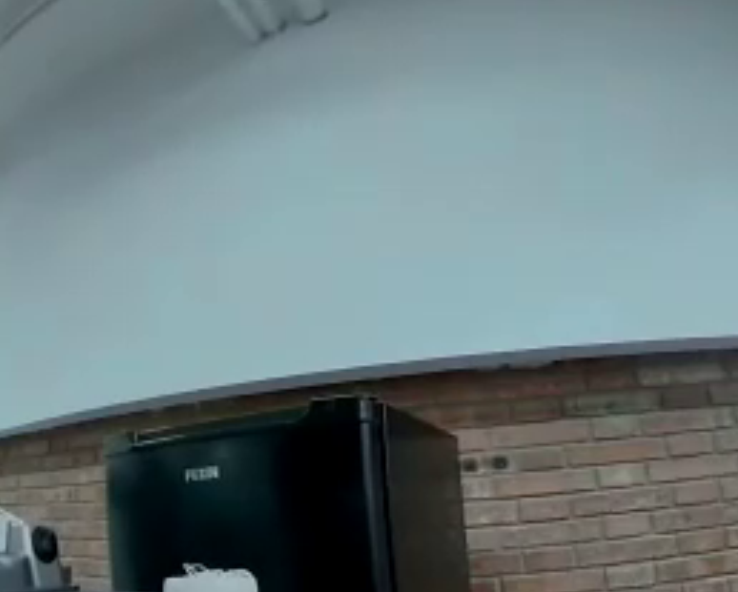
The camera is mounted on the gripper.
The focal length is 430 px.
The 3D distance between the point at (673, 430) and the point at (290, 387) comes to 93.2 cm.
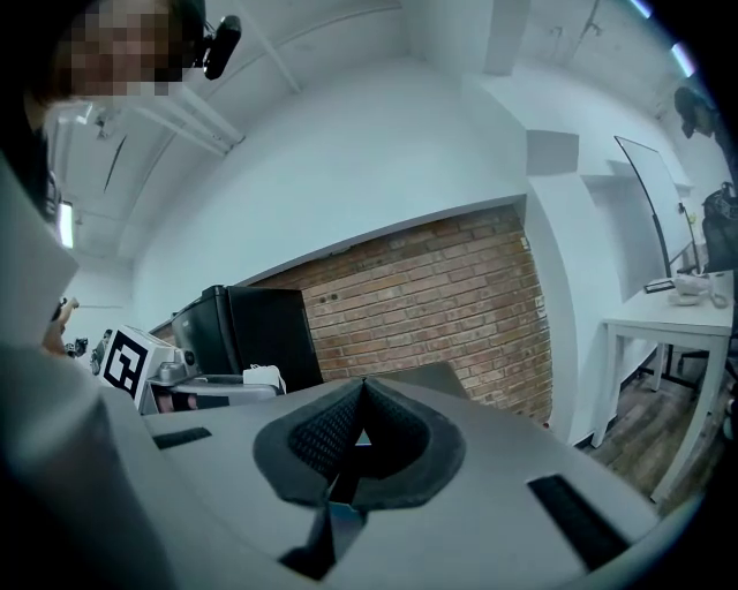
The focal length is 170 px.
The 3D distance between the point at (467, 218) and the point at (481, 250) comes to 18.1 cm.
